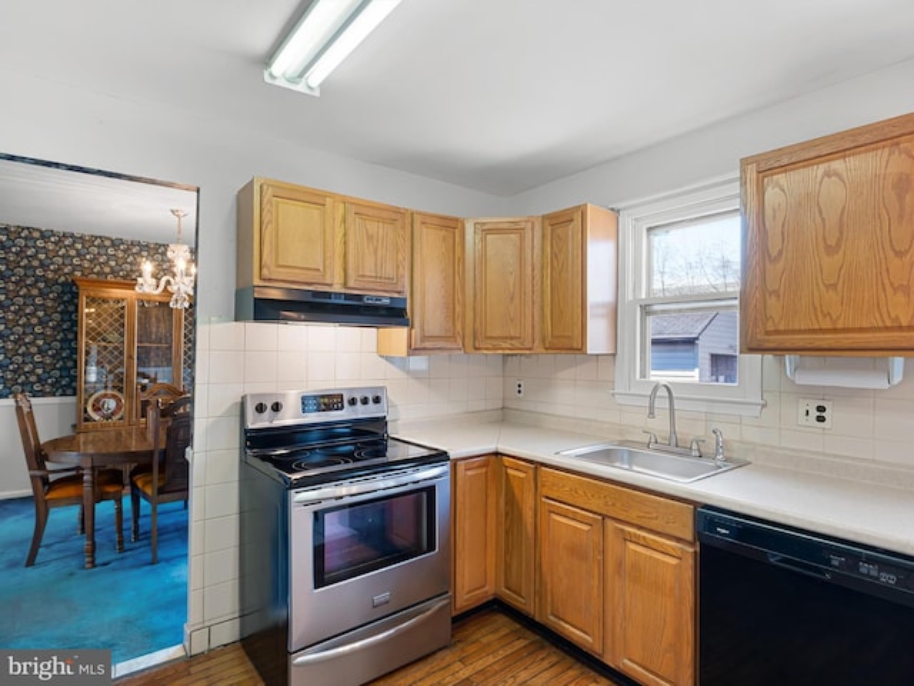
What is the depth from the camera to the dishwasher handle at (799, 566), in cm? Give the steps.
Edges: (767, 557), (831, 576)
True size across the line of sight: about 20.0 cm
Size in the image = sqrt((831 - 767)^2 + (576 - 557)^2) = 67 px
Focal length: about 500 px
Distance = focal length * true size / size in the image = 500 * 20.0 / 67 = 149.3 cm
